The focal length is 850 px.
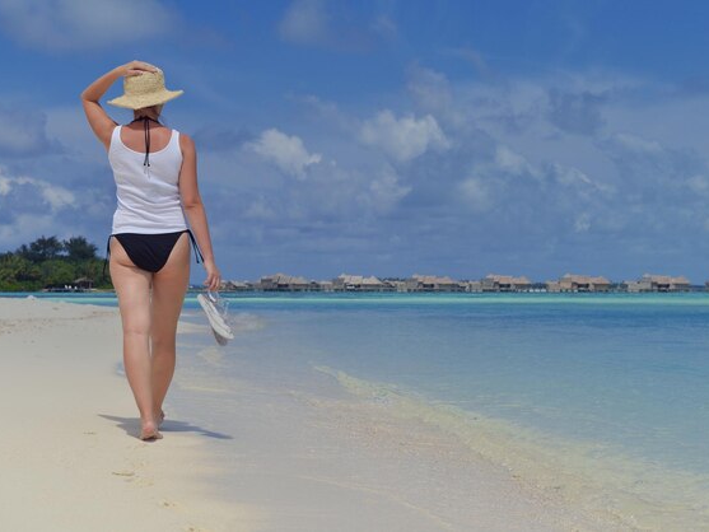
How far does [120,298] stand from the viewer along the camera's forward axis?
458cm

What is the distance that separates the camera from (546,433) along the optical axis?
6.69 meters

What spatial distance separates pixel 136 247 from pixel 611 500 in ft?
9.66

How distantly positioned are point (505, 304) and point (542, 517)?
63.3 meters

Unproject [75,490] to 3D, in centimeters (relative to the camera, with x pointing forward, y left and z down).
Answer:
(340, 111, 89)

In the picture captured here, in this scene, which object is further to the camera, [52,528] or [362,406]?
[362,406]

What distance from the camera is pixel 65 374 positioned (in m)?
7.54

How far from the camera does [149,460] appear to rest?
13.5 feet

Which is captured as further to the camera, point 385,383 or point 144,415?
point 385,383

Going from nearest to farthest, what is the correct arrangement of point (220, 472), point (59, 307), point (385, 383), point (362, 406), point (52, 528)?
point (52, 528) < point (220, 472) < point (362, 406) < point (385, 383) < point (59, 307)

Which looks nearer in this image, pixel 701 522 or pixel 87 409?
pixel 701 522

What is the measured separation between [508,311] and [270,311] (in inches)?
534

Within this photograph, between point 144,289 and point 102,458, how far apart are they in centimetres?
98

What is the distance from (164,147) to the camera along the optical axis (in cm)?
456

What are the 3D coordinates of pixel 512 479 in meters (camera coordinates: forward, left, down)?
(5.02, -0.93, 1.26)

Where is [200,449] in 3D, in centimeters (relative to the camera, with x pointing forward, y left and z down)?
(449, 81, 97)

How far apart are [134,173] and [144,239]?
1.17 ft

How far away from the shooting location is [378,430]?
6260 millimetres

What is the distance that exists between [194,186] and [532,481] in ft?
8.58

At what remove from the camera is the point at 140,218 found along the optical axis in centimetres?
455

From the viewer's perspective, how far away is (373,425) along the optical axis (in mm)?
6502

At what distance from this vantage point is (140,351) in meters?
4.58

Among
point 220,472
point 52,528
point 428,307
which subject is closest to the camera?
point 52,528
